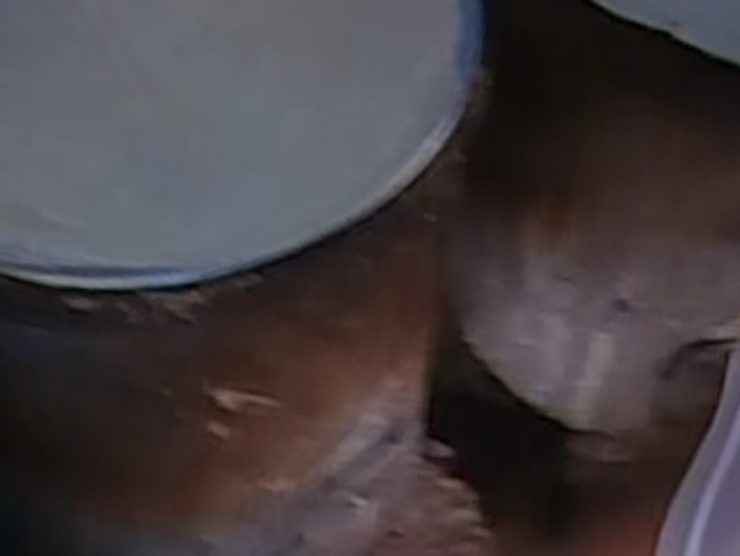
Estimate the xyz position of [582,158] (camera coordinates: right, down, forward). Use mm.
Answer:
(138, -78, 838)

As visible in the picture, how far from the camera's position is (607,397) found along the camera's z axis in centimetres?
107.9

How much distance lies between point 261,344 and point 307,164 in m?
0.101

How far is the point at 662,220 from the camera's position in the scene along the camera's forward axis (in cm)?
86.3

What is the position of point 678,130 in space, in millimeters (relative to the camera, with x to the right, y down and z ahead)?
(188, -90, 787)

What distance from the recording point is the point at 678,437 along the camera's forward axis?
43.05 inches

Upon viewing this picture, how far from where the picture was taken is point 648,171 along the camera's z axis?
0.823 m

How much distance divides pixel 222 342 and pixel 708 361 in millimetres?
472

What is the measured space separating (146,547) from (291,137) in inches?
14.95

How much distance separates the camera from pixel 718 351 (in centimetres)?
98.6

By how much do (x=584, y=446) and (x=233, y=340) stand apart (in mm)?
610

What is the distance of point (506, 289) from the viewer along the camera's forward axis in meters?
1.017

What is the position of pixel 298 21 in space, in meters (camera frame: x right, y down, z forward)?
(-0.040, -0.144, 0.721)

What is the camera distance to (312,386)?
75.8cm

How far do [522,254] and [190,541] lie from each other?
32.0 centimetres

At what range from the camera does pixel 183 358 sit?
2.185ft

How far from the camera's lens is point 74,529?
2.957ft

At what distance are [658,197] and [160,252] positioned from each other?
370 mm
